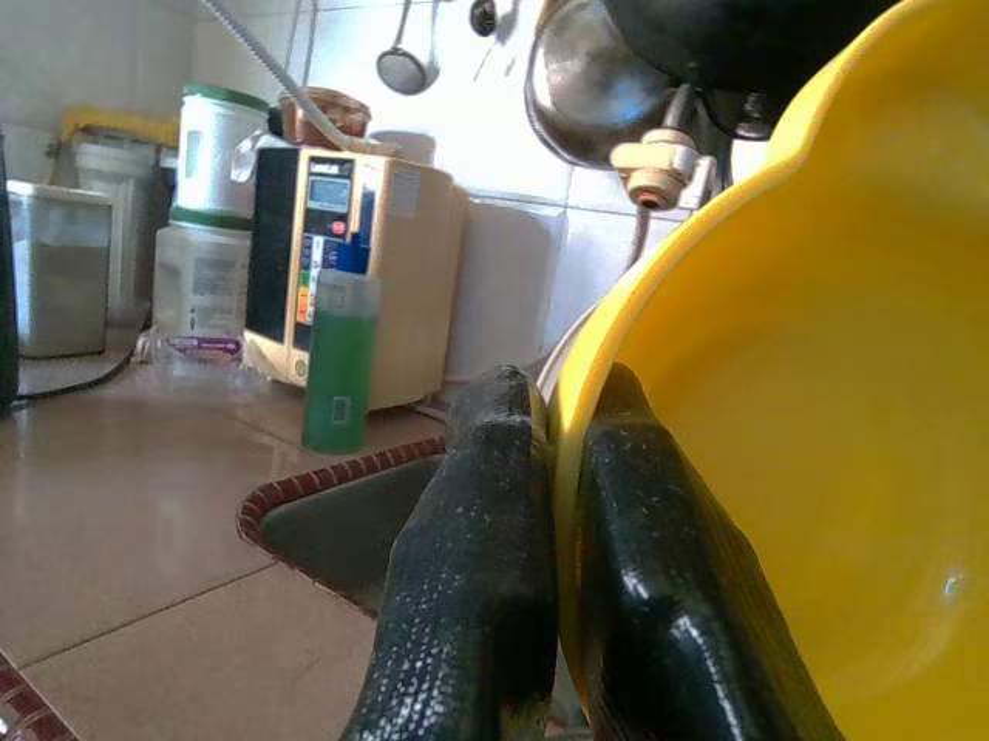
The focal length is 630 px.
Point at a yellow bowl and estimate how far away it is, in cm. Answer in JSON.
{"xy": [801, 332], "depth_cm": 12.9}
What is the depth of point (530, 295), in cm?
73.2
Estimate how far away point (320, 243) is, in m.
0.661
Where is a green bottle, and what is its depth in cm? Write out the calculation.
Position in the image: (348, 297)
Edge pixels: (331, 451), (350, 274)
Span in the image = sqrt((350 - 331)^2 + (451 - 274)^2) = 178 px
Physical span: about 16.3 cm
Depth = focal length * physical span / span in the image = 630 * 16.3 / 178 = 57.7 cm
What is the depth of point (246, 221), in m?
0.815
